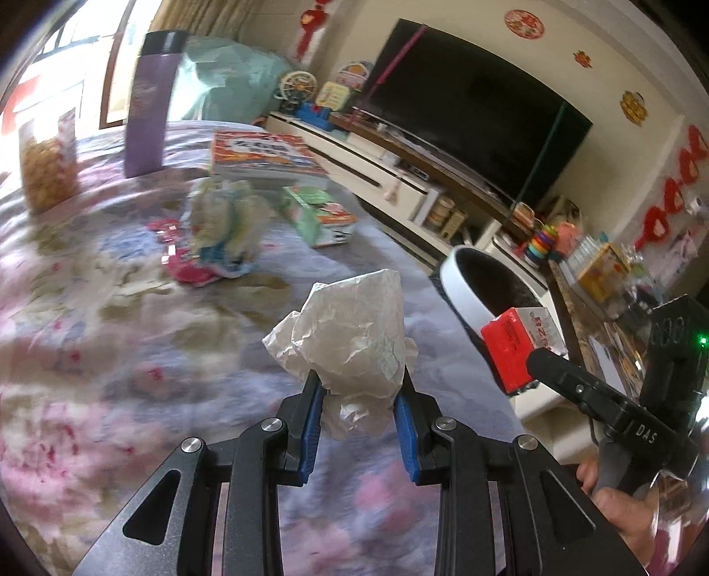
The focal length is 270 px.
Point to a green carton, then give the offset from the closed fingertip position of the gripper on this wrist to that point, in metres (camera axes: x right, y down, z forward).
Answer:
(319, 215), offset (-0.037, -0.121, 0.125)

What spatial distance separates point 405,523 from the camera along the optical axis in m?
0.13

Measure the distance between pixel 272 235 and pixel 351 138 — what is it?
4.374ft

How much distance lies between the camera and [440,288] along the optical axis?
327mm

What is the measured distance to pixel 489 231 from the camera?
1.25m

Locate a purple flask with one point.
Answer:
(149,102)

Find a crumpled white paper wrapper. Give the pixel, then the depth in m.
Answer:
[350,337], 0.098 m

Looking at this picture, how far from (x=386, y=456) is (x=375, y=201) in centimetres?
137.6

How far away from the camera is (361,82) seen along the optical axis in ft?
4.22

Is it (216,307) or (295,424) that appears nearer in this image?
(295,424)

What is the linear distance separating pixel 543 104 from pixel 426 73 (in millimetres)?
627

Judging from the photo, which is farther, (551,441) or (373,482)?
(551,441)

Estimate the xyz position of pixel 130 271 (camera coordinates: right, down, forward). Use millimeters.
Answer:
(-176, -25, 156)

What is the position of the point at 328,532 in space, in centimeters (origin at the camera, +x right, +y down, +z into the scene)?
(-1.6, 12.4, 10.9)

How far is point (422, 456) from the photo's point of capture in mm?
69

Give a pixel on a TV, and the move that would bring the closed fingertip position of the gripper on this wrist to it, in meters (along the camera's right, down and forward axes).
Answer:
(479, 111), offset (0.610, -1.008, 0.897)

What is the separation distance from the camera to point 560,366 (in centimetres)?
11.8

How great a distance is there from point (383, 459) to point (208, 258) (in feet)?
0.58

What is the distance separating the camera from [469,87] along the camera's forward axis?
97.3 centimetres

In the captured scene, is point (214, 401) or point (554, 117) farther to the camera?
point (554, 117)

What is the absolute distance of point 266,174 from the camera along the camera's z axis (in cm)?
28.9

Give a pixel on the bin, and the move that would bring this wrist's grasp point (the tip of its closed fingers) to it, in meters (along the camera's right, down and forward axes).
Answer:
[483,288], offset (0.207, -0.060, 0.288)

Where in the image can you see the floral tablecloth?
(111, 355)
